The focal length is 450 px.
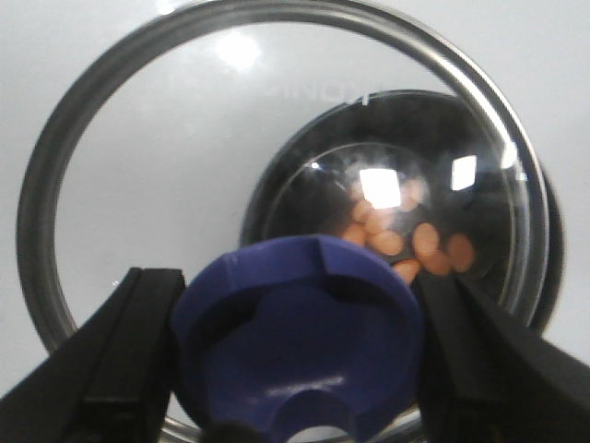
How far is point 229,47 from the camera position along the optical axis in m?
0.325

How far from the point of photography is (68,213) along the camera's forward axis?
31.4 centimetres

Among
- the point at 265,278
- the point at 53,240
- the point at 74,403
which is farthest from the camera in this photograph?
the point at 53,240

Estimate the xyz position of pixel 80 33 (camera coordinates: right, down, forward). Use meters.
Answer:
(-0.151, -0.118, 0.321)

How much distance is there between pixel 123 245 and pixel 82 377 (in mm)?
254

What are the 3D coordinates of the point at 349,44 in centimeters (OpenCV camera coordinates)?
(3.9, -11.2, 32.5)

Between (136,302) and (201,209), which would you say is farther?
(201,209)

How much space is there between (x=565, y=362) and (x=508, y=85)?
0.989ft

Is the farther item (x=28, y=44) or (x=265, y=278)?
(x=28, y=44)

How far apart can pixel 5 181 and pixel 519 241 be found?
321 mm

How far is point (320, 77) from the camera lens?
1.063ft

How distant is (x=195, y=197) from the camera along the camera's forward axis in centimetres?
32.0

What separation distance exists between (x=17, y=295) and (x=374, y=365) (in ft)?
0.968

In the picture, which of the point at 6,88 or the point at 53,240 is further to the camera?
the point at 6,88

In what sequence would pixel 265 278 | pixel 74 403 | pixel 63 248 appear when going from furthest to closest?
pixel 63 248
pixel 265 278
pixel 74 403

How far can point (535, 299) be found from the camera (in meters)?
0.208

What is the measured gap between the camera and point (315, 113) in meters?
0.325

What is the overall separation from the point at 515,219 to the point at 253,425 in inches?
6.35

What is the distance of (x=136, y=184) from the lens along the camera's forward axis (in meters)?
0.318

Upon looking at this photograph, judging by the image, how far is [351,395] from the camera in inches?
3.81

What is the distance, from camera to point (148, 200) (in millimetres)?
318

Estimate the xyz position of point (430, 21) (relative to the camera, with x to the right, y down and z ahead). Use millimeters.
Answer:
(99, -131, 332)

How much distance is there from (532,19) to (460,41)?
5.8 cm
